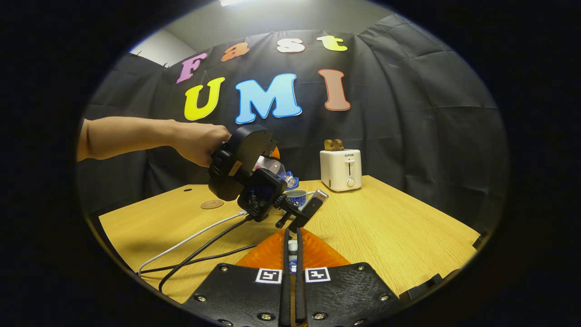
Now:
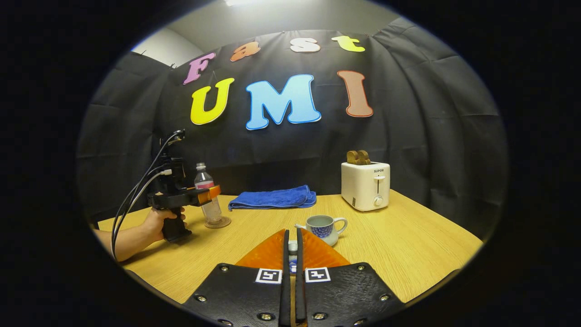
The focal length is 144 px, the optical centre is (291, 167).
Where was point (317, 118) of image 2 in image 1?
[298, 112]
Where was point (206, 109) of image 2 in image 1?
[199, 106]
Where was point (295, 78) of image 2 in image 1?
[279, 77]
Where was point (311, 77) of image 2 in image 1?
[294, 76]
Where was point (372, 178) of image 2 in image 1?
[344, 161]
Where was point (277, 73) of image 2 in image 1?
[263, 73]
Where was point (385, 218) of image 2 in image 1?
[358, 199]
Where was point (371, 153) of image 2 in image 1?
[347, 142]
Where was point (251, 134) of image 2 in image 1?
[239, 128]
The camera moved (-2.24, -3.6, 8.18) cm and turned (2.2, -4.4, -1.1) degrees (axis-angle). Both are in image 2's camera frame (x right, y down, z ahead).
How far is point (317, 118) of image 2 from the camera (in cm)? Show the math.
In image 1: (298, 112)
Lens distortion: too large to triangulate
Depth ~ 61.1 cm
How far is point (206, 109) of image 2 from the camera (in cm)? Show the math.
In image 1: (199, 106)
Lens distortion: too large to triangulate
Depth ~ 64.2 cm
